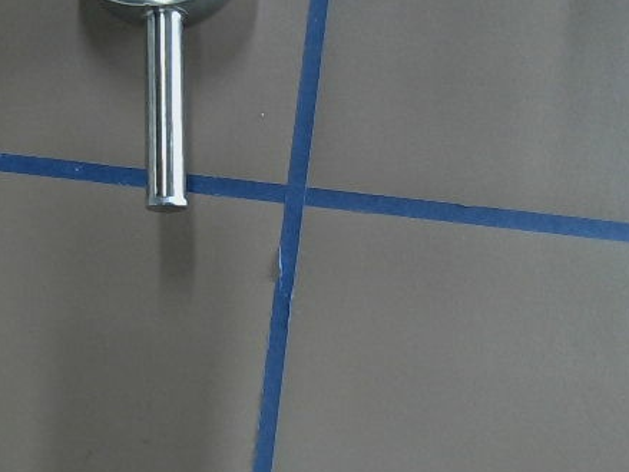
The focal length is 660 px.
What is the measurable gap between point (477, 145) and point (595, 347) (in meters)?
0.121

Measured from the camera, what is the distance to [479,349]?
0.351m

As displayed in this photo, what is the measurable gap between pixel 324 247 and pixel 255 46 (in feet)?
0.374

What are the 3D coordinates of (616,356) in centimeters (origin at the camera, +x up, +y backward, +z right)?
(-6.2, -35.3, 15.6)

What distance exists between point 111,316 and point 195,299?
4.6 cm

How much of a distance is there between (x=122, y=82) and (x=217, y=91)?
5.2 cm

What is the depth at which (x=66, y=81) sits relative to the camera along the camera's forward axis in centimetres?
35.1

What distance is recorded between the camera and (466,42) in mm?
359

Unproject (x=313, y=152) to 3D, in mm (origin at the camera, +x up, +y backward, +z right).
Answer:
(44, -353, -1)

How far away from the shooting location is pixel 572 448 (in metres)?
0.350

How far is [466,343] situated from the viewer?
0.351 m

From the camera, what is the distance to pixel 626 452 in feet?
1.153

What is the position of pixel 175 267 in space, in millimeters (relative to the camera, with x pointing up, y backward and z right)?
(-17, -348, -74)

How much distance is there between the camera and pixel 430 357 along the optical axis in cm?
35.0

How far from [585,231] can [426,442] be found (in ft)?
0.452

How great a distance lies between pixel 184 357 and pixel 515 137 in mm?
210

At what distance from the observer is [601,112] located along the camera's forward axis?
359 mm

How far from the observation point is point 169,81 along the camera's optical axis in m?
0.303
